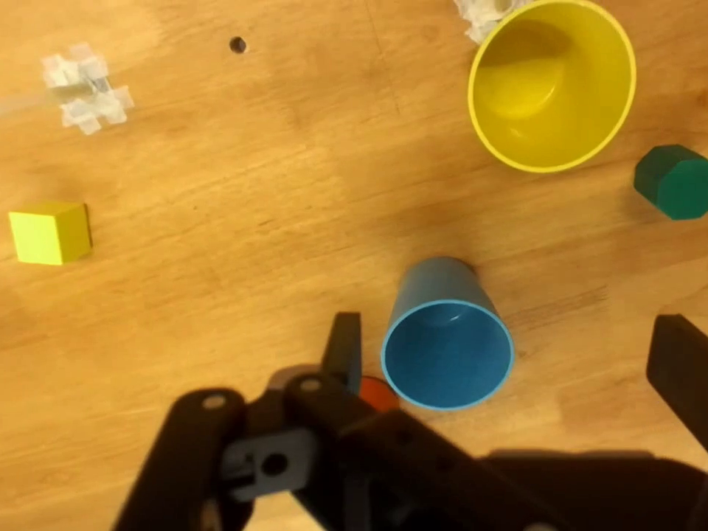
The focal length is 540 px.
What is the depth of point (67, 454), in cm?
45.2
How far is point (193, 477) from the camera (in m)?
0.087
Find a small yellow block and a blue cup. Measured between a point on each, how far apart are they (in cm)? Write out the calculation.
Small yellow block: pixel (49, 234), depth: about 33.9 cm
Blue cup: pixel (448, 355), depth: about 36.0 cm
Gap in the image plane: about 26.3 cm
Depth gap = 36.0 - 33.9 = 2.1 cm
Straight-line distance = sqrt(gap in the image plane^2 + depth gap^2) = sqrt(26.3^2 + 2.1^2) = 26.4 cm
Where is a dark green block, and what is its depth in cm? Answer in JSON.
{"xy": [681, 183], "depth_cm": 31.2}
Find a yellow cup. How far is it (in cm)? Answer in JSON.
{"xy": [554, 84], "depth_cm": 32.0}
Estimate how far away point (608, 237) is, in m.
0.367
